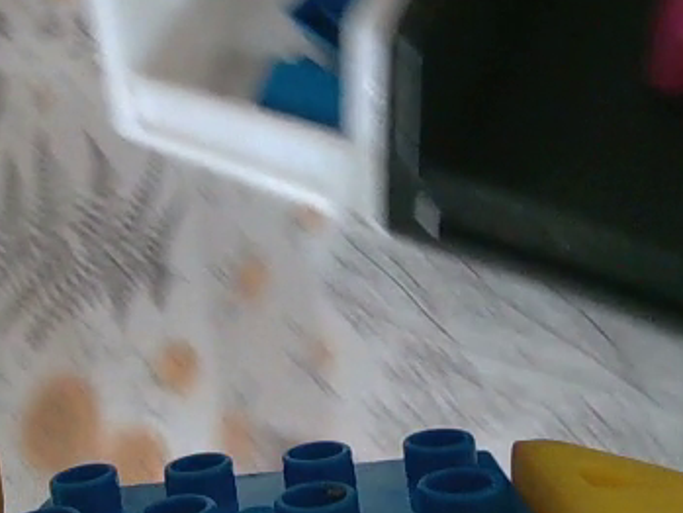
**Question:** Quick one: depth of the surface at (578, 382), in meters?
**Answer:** I'd estimate 0.235 meters.

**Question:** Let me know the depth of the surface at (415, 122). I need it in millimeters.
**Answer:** Somewhere near 211 millimeters.

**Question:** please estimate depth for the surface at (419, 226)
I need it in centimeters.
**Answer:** 23.0 centimeters or so.

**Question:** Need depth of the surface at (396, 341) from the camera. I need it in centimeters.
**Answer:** I'd say 25.9 centimeters.

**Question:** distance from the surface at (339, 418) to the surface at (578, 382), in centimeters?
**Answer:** Roughly 7.5 centimeters in a straight line.

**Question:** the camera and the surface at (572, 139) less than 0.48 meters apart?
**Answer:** yes

